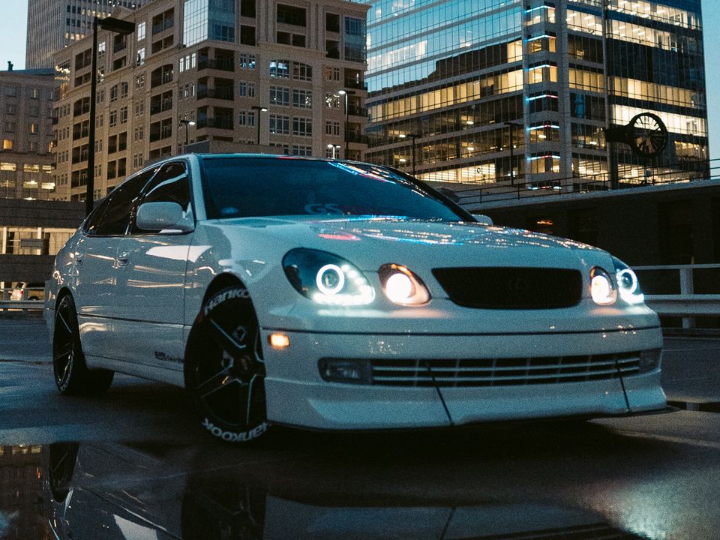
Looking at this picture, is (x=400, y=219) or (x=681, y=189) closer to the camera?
(x=400, y=219)

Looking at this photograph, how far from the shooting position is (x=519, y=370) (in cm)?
397

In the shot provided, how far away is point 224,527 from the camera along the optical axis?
9.52 feet

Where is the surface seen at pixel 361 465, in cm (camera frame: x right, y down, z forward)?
(1, 82, 395)

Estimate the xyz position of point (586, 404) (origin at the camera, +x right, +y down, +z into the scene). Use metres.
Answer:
(1.00, 0.59, 4.10)

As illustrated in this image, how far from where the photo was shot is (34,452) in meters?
4.28

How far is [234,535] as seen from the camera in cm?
281

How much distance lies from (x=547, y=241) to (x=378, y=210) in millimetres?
1122

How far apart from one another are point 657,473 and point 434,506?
1.04 m

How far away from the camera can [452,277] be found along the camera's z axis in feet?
13.2

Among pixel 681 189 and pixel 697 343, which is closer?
pixel 697 343

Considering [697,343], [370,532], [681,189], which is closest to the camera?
[370,532]

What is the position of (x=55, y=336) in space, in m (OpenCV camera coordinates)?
(-2.22, 0.49, 6.93)

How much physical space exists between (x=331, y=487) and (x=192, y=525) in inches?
27.2

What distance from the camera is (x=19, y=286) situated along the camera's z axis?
76.6m

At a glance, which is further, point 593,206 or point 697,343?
point 593,206

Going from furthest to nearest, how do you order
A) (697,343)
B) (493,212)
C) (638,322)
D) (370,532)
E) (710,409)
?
(493,212) → (697,343) → (710,409) → (638,322) → (370,532)

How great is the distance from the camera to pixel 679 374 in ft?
25.8

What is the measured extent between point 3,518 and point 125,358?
2.63m

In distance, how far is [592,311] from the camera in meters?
4.23

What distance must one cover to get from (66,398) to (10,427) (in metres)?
1.39

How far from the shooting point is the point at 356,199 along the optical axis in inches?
215

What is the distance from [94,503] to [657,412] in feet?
8.43
